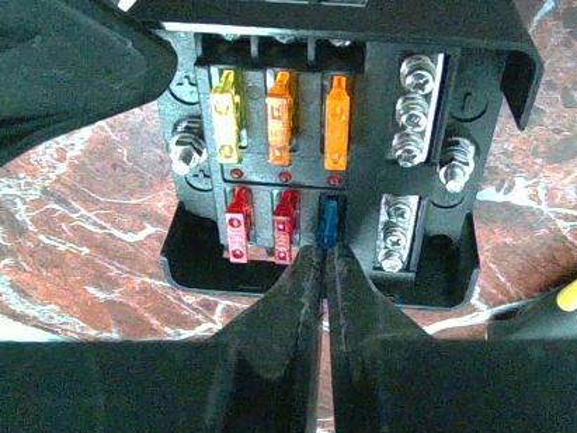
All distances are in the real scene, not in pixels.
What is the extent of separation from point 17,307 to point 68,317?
0.84 inches

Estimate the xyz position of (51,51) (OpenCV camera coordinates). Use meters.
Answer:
(-0.039, -0.027, 0.093)

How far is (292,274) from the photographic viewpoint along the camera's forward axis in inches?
4.56

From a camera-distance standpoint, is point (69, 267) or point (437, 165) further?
point (69, 267)

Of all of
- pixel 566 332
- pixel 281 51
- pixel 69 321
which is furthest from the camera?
pixel 69 321

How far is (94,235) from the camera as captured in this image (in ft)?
0.672

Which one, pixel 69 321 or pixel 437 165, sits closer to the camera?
pixel 437 165

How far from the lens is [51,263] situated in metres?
0.220

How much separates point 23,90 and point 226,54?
43mm

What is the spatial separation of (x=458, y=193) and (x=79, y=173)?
0.394 feet

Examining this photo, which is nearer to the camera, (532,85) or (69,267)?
(532,85)

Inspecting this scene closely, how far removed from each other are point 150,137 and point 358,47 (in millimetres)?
76

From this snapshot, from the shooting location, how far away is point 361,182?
0.450 ft

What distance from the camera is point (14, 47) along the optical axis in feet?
0.288

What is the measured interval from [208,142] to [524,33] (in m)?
0.075

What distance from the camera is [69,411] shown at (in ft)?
0.109

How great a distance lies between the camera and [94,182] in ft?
0.609

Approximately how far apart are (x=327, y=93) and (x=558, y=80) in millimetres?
65

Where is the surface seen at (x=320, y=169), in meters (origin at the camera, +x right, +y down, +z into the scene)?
(0.008, -0.012, 0.137)

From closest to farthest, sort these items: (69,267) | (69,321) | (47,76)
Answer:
1. (47,76)
2. (69,267)
3. (69,321)

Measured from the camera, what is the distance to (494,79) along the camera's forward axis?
0.410 ft

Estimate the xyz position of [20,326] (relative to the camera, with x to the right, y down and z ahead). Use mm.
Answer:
(-118, 48, 255)

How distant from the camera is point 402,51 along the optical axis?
0.367ft
